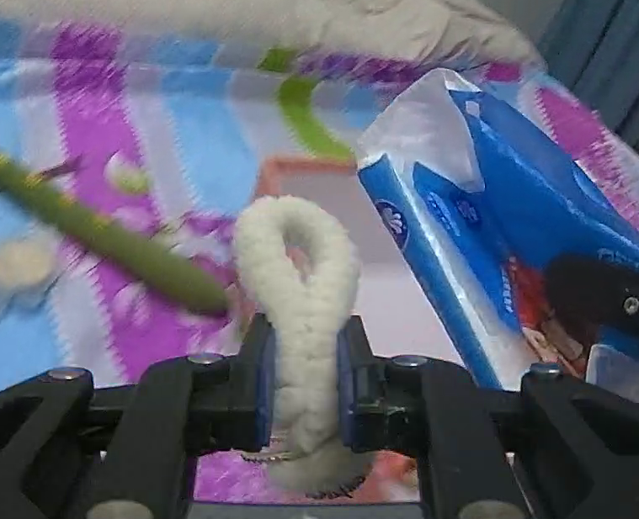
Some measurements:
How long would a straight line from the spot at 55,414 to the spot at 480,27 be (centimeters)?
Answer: ~104.3 centimeters
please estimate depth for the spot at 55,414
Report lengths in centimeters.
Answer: ~8.1 centimeters
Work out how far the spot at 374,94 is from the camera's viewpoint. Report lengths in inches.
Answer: ~31.1 inches
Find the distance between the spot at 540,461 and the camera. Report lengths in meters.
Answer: ~0.083 meters
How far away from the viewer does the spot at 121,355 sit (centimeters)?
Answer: ~45.2 centimeters
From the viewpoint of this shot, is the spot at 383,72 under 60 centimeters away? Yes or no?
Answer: no
